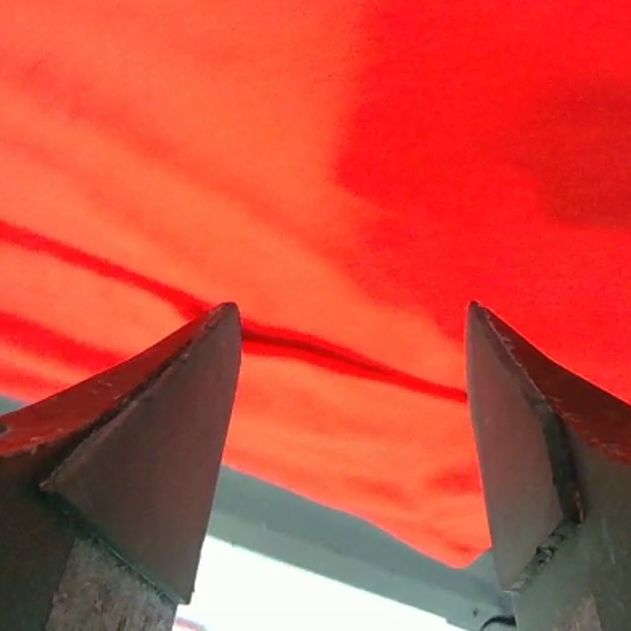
In this picture, how far from the camera is the red cloth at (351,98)? Measure in m. Format: JSON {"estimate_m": 0.157}
Does the hand's line of travel pass the red cloth at a distance of 0.01 m or less? Format: JSON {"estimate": false}
